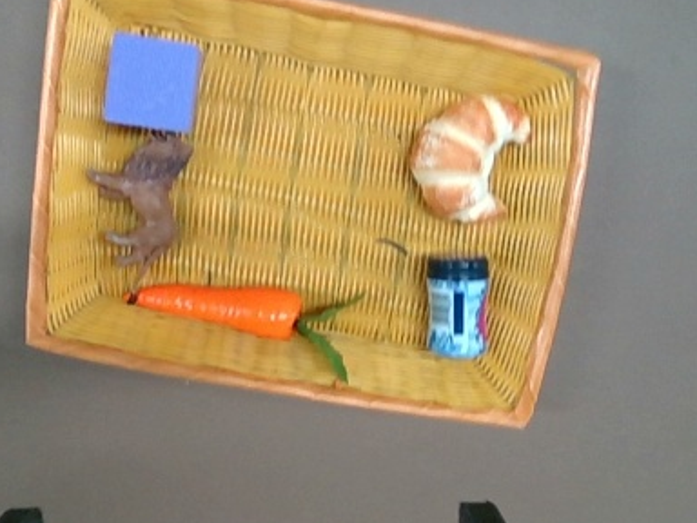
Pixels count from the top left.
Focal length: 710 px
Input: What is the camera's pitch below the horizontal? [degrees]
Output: 80
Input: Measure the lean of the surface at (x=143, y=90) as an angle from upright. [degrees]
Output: 90
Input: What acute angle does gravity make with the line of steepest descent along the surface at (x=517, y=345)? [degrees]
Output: 25
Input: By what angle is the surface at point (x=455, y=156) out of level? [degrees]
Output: 8
